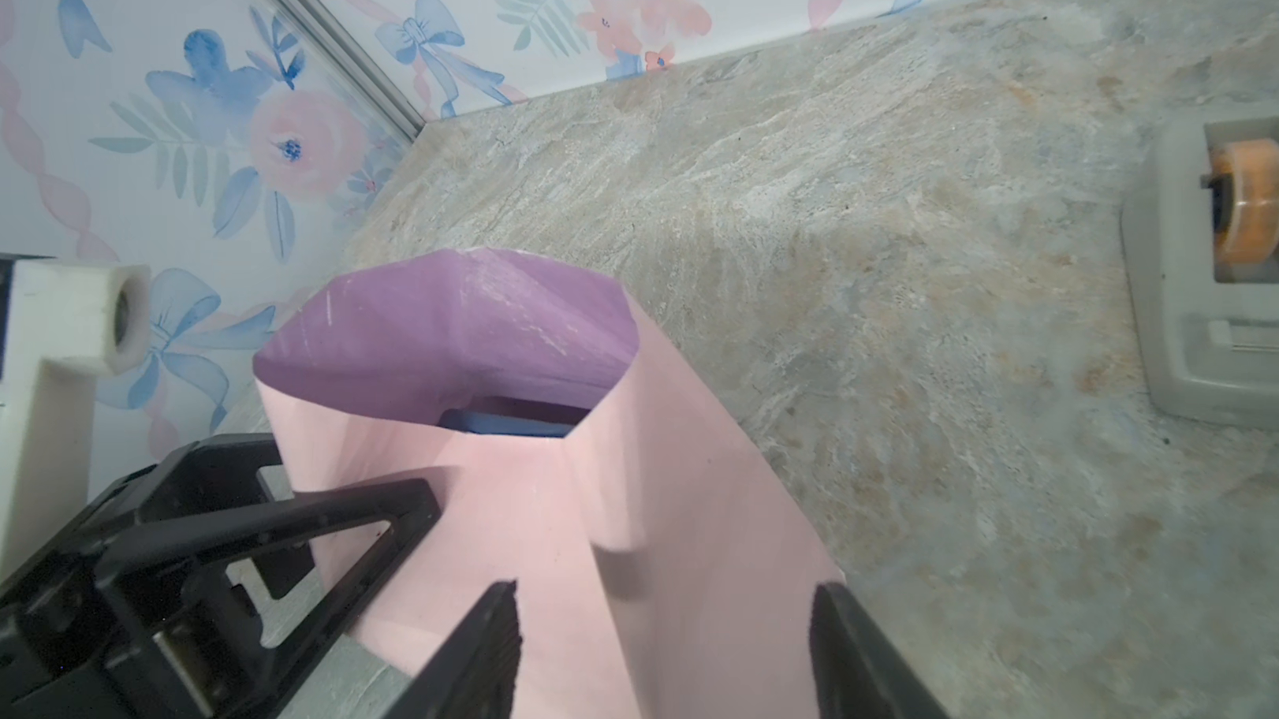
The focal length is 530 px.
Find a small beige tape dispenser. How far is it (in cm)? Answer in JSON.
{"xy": [1233, 219], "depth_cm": 20.0}
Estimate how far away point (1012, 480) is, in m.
0.229
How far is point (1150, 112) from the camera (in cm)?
29.1
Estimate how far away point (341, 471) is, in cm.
17.6
